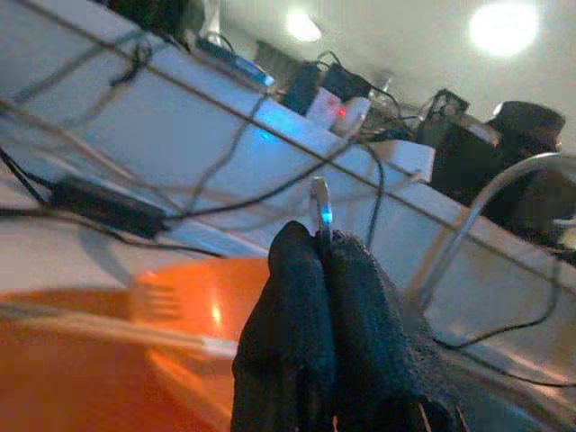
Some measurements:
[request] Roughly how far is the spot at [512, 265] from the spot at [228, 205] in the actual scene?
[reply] ~19.8 inches
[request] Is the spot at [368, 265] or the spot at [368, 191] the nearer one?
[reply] the spot at [368, 265]
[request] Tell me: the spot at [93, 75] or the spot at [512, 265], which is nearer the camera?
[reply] the spot at [93, 75]
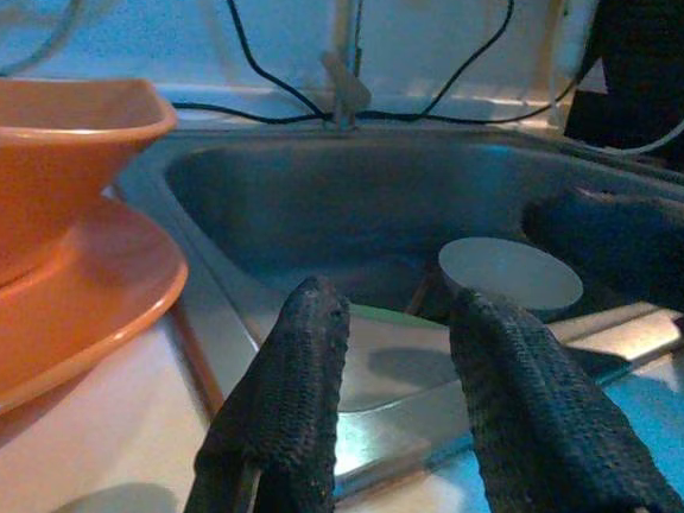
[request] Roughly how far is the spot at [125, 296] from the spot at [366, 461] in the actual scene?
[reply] ~4.0 inches
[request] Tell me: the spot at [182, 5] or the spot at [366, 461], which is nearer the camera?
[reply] the spot at [366, 461]
